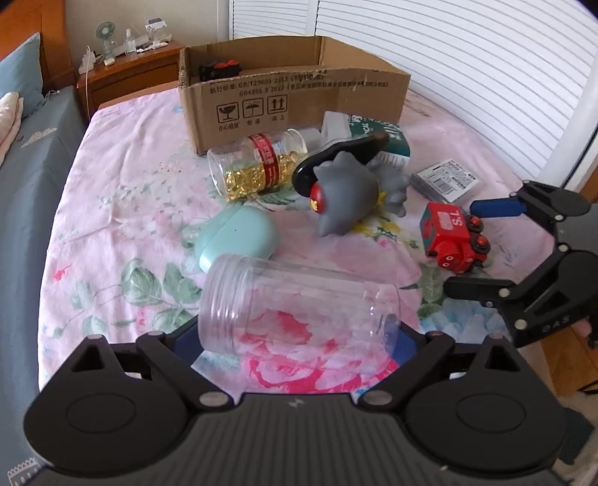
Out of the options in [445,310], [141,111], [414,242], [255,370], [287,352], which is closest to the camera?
[287,352]

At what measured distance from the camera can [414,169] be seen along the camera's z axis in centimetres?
26.5

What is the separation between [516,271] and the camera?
19.3 centimetres

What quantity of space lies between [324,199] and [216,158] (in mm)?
82

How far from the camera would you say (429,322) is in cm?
16.4

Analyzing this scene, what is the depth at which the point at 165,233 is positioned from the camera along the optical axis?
0.196 meters

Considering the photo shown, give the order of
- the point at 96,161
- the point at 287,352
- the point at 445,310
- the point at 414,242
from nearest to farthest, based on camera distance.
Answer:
the point at 287,352 → the point at 445,310 → the point at 414,242 → the point at 96,161

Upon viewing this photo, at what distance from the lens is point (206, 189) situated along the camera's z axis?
0.743 ft

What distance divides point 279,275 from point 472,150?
1.115 feet

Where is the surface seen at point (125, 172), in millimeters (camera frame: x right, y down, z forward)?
(-175, -80, 238)

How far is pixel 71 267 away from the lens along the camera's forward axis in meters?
0.172

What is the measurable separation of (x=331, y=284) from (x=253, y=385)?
7.0 centimetres

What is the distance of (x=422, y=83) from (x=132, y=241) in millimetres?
637

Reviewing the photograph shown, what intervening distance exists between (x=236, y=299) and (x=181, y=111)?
12.55 inches

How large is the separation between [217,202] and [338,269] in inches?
4.34

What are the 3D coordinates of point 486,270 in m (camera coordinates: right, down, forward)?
(0.158, 0.016, 0.193)

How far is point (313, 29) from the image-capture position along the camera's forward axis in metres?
0.668

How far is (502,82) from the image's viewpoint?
0.342 metres

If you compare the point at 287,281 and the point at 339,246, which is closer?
the point at 287,281

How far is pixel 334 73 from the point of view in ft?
0.754

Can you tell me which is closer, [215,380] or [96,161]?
[215,380]

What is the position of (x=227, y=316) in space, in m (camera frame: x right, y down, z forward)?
(-0.029, 0.027, 0.112)

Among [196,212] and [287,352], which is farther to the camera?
[196,212]
